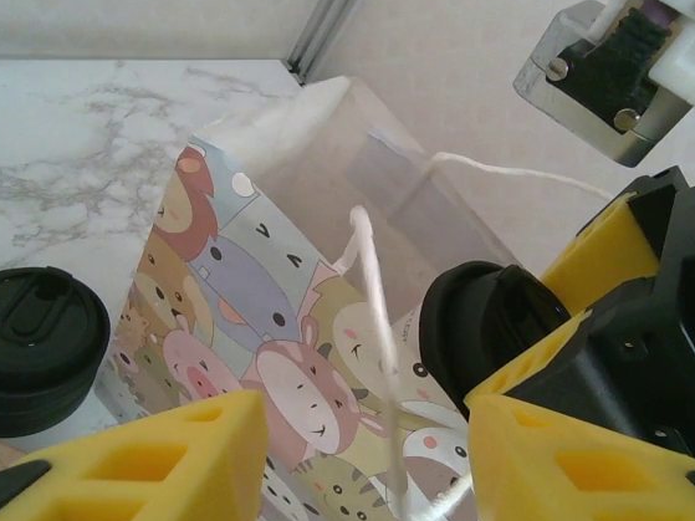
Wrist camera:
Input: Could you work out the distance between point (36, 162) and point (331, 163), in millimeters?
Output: ~322 millimeters
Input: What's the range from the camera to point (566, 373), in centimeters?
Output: ~11.1 centimeters
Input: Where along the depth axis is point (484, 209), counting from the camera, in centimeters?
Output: ~68.3 centimeters
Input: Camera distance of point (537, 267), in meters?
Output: ~0.659 meters
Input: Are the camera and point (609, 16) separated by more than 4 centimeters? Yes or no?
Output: yes
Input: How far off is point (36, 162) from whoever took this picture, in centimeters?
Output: ~43.6 centimeters
